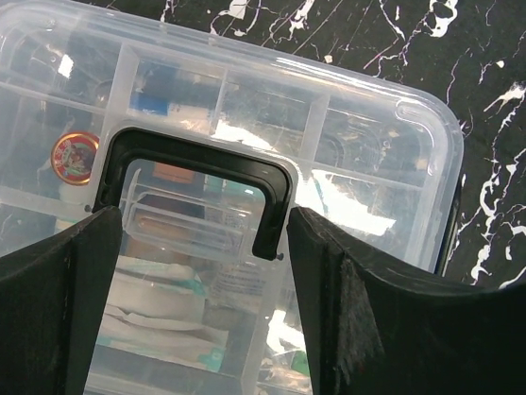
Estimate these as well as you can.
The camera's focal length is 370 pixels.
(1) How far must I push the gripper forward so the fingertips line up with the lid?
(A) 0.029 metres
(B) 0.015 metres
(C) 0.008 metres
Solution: A
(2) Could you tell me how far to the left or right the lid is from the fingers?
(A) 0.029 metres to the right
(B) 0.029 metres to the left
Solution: A
